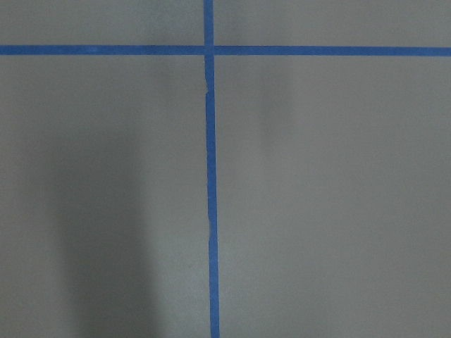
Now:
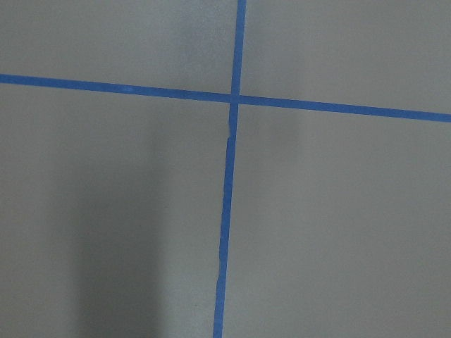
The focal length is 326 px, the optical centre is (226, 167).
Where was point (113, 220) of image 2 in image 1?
[95, 190]
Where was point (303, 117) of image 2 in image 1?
[284, 64]
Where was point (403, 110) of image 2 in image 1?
[390, 47]
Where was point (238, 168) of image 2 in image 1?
[220, 125]
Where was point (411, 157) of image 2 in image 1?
[400, 97]
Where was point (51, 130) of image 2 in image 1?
[16, 102]
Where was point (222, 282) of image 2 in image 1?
[214, 242]
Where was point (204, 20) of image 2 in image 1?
out of view
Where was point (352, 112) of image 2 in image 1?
[336, 54]
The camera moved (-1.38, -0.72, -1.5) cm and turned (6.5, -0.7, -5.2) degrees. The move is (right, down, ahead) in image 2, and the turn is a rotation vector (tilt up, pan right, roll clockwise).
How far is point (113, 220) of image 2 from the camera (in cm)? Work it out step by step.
In image 1: (95, 190)
Lens distortion: small
With the camera's turn undone = (95, 190) rotated by (-6.5, 0.7, 5.2) degrees = (95, 215)
Disparity in x = 95 - 113 = -18 px
Pixels from centre = 95 - 226 = -131 px
Depth = (focal length * move right - pixels from centre * move ahead) / disparity = (326 * (-1.38) - (-131) * (-1.5)) / (-18) = (-449.88 - 196.5) / (-18) = -646.38 / (-18) = 35.9 cm
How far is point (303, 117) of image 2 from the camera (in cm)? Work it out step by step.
In image 1: (284, 64)
Lens distortion: small
With the camera's turn undone = (284, 64) rotated by (-6.5, 0.7, 5.2) degrees = (294, 109)
Disparity in x = 294 - 303 = -9 px, too small to triangulate
Estimated depth ~ 37.6 cm
